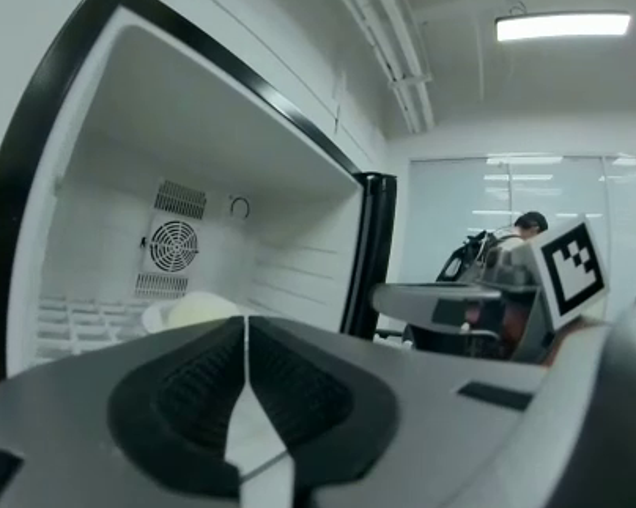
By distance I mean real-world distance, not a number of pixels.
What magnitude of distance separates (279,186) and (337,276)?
0.171 metres

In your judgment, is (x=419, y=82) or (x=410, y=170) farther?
(x=410, y=170)

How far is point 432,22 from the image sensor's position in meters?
1.815

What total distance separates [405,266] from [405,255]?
4.58 inches

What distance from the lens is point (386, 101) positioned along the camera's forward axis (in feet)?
9.128

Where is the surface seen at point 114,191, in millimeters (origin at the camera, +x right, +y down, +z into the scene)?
(-258, -71, 223)

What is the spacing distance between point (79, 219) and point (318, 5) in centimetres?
230.2

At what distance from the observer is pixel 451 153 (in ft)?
8.249

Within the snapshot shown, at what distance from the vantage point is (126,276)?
0.262m

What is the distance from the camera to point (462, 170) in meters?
2.470

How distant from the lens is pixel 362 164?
2.135 metres

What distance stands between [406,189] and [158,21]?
2891mm

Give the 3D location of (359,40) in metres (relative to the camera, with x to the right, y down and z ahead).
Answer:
(0.611, -2.239, 1.994)

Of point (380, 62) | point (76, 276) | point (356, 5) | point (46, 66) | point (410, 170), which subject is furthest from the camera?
point (410, 170)

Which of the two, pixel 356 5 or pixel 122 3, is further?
pixel 356 5

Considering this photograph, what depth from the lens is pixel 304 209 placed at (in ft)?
1.350

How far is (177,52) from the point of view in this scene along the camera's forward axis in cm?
9.8

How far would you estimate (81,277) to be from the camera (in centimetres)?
20.8

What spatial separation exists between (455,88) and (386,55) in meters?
1.590

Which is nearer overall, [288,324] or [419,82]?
[288,324]

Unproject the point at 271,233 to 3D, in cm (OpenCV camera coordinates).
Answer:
(-8.6, -3.7, 44.1)

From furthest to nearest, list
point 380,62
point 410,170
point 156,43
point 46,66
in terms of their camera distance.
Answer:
point 410,170 > point 380,62 > point 156,43 > point 46,66

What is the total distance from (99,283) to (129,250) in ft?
0.201
